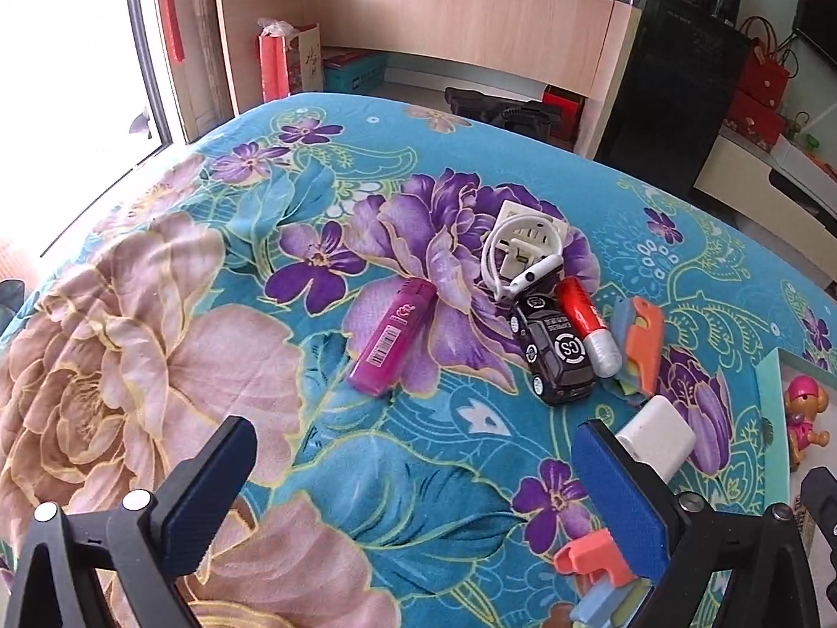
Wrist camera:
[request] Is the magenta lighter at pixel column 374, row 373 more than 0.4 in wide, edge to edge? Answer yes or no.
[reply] yes
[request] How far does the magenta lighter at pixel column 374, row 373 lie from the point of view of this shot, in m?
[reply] 0.193 m
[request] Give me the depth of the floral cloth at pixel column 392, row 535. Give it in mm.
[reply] 149 mm
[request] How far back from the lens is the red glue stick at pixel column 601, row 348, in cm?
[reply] 18.9 cm
